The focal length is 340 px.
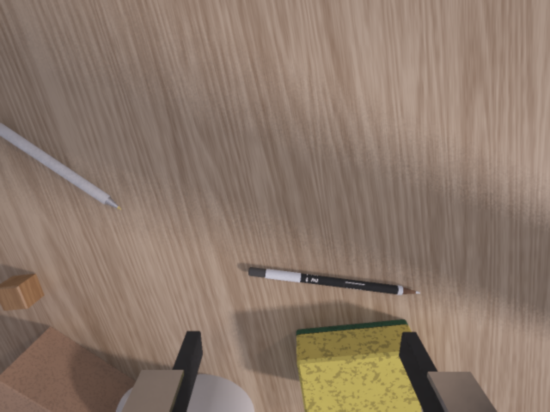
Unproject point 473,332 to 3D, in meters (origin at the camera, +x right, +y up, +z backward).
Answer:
(0.168, -0.108, -0.286)

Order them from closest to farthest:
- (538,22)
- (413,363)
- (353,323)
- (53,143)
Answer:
(413,363)
(538,22)
(53,143)
(353,323)

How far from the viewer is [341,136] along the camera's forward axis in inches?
9.40

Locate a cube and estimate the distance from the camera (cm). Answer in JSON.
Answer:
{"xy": [20, 292], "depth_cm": 26.7}

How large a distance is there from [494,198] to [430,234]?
51mm

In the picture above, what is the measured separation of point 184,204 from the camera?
10.24 inches

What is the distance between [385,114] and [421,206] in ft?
0.245

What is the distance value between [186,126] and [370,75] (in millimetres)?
132

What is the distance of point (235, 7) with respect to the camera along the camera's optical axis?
21.6 centimetres

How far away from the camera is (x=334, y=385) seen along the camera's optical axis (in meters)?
0.261

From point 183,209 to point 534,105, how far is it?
259mm

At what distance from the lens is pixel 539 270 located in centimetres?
26.5

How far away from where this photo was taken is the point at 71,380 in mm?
279

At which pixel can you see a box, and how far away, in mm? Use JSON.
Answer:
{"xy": [61, 378], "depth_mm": 275}

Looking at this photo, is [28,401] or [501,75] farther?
[28,401]

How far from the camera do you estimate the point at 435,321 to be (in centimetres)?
28.4

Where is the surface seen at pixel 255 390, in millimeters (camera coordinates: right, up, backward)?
(-18, -173, -316)

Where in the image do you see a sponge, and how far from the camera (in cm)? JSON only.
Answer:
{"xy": [354, 368], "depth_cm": 25.5}

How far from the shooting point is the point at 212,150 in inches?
9.68

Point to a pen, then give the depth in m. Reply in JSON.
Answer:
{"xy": [329, 281], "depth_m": 0.268}
